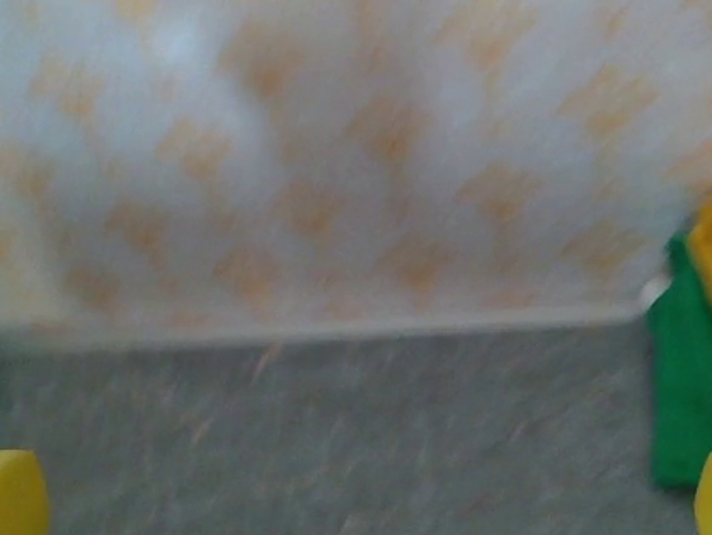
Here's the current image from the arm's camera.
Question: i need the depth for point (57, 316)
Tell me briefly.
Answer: 24.5 in from the camera.

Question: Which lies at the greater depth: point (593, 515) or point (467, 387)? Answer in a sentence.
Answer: Point (467, 387) is deeper.

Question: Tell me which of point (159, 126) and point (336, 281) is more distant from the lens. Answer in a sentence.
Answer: The more distant is point (336, 281).

